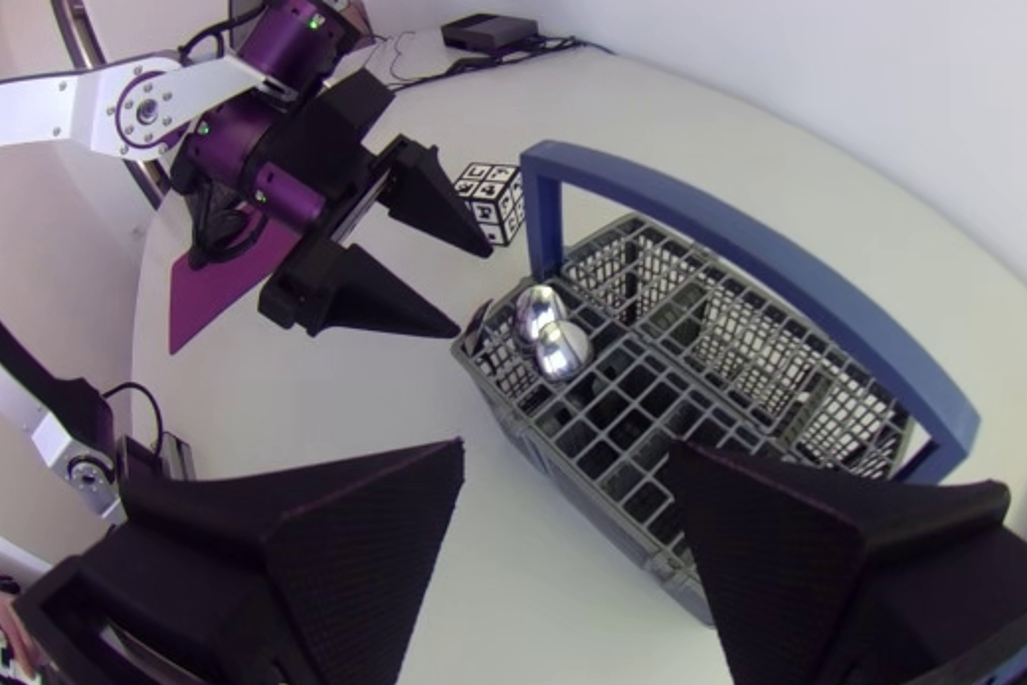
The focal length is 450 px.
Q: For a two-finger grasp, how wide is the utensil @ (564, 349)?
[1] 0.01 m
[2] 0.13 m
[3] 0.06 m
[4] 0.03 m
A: 4
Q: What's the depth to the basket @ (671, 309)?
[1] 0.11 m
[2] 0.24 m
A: 2
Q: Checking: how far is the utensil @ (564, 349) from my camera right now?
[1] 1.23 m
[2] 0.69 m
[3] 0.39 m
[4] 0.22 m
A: 4
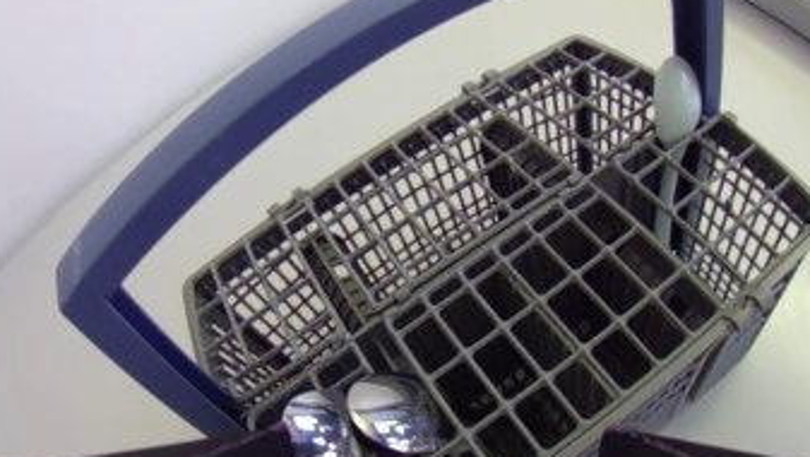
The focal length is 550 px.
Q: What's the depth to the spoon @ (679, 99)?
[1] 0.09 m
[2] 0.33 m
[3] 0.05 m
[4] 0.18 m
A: 4
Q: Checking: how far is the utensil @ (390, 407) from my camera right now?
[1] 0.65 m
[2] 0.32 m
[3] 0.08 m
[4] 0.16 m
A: 4
